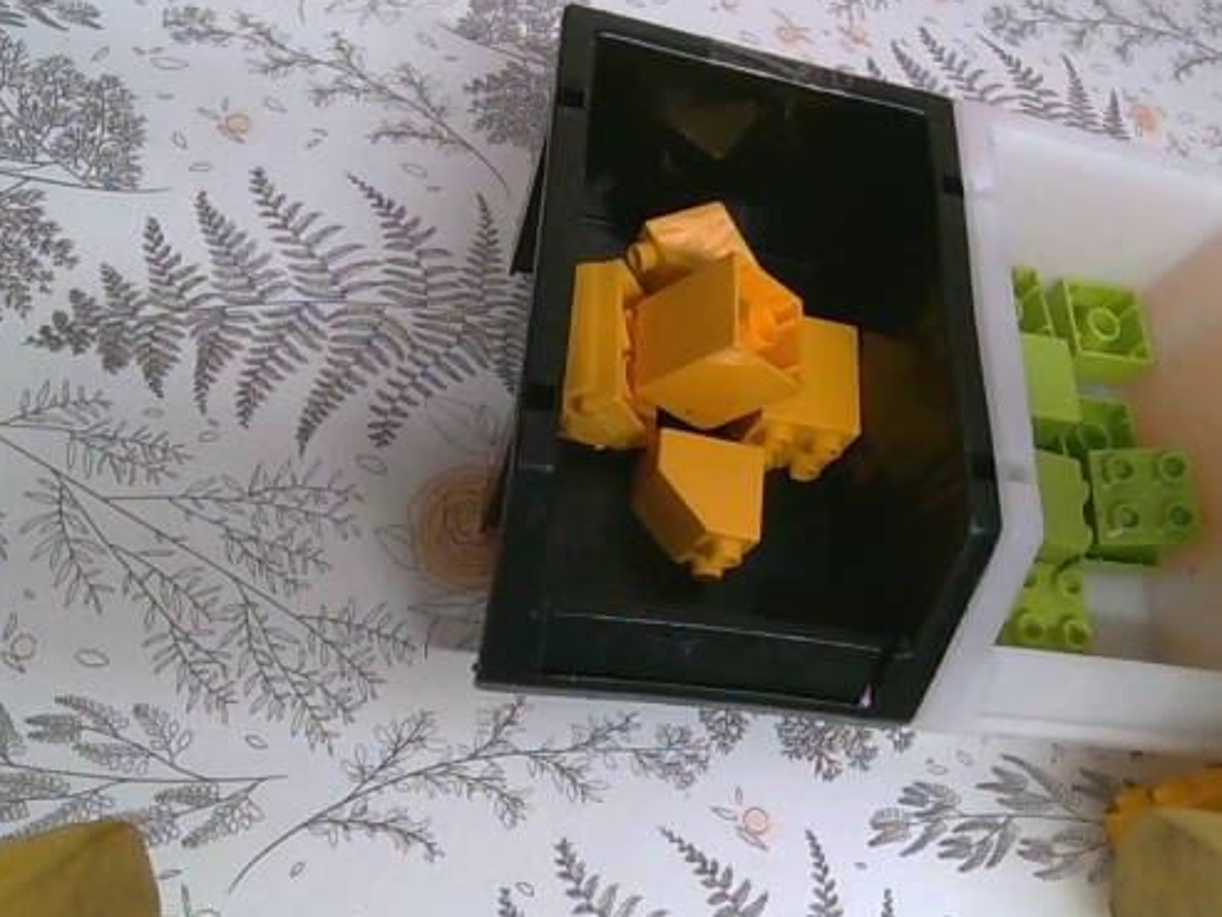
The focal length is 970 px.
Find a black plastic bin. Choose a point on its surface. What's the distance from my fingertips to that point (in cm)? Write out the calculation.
Where the fingertips would meet: at (633, 860), depth ≈ 9.4 cm
Black plastic bin: at (835, 167), depth ≈ 29.8 cm
Forward = object depth - fingertip depth = 29.8 - 9.4 = 20.4 cm
Right of the fingertips ≈ 6.7 cm
Down from the fingertips ≈ -13.9 cm
Distance = √(forward² + right² + down²) = √(20.4² + 6.7² + (-13.9)²) = 25.6 cm
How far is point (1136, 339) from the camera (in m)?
0.349
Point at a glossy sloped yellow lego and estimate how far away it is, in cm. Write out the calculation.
Pixel: (696, 485)
Edges: (635, 493), (761, 518)
Apparent span = √((761 - 635)² + (518 - 493)²) = 128 px
Physical span ≈ 3.8 cm
Depth = focal length · physical span / apparent span = 970 · 3.8 / 128 = 28.8 cm
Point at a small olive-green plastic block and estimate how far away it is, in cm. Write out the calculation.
Pixel: (1099, 319)
Edges: (1087, 281), (1115, 384)
Apparent span = √((1115 - 1087)² + (384 - 281)²) = 107 px
Physical span ≈ 3.9 cm
Depth = focal length · physical span / apparent span = 970 · 3.9 / 107 = 35.4 cm
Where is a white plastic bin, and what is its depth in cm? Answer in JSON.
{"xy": [1220, 642], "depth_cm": 30.5}
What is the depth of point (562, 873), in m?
0.257
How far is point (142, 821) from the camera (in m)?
0.238
